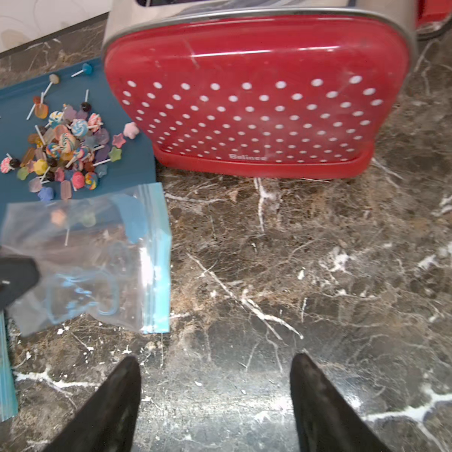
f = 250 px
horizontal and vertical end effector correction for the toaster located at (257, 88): right: 0.03 metres / up: 0.09 metres
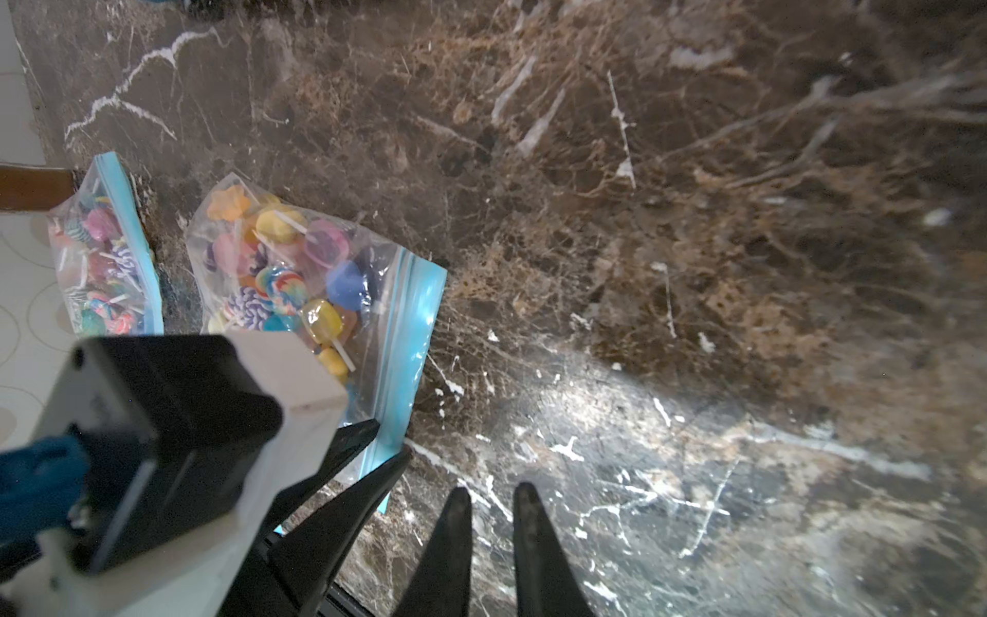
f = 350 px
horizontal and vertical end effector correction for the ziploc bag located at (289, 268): left: 0.11 metres / up: 0.02 metres
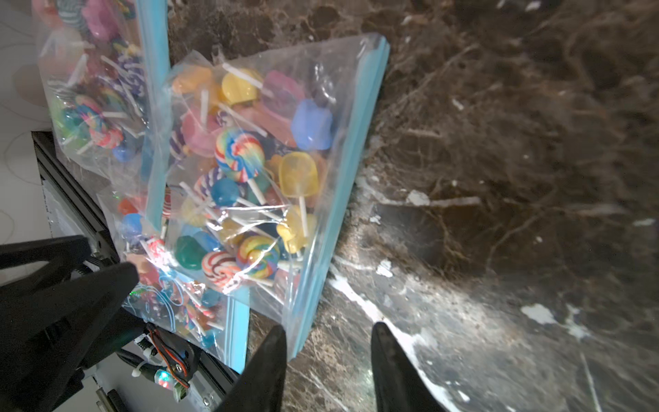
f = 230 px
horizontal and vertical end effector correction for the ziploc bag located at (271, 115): left: 0.03 metres / up: 0.07 metres
